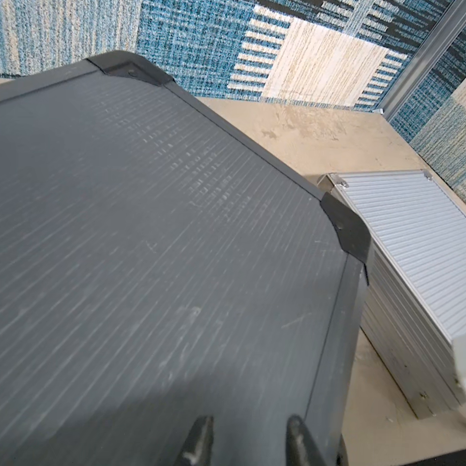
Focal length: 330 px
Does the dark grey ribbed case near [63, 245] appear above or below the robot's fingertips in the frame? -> above
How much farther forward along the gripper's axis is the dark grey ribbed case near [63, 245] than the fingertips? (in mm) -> 54 millimetres
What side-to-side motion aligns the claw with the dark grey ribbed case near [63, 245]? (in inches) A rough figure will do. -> 3 inches to the left
